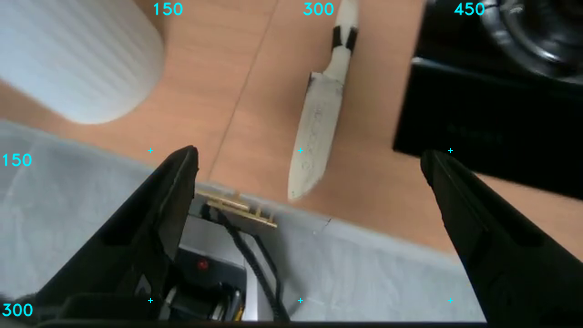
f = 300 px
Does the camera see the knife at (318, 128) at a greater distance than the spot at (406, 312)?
no

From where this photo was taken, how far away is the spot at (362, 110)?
about 349mm

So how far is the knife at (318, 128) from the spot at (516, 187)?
about 223mm

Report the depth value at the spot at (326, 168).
about 332mm

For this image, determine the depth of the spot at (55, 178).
about 1224mm

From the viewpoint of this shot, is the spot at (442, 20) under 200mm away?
no

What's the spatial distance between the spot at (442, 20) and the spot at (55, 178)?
about 1460mm

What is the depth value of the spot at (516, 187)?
about 317mm

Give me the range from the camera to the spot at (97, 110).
about 339mm

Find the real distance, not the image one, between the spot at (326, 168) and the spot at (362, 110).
about 82mm

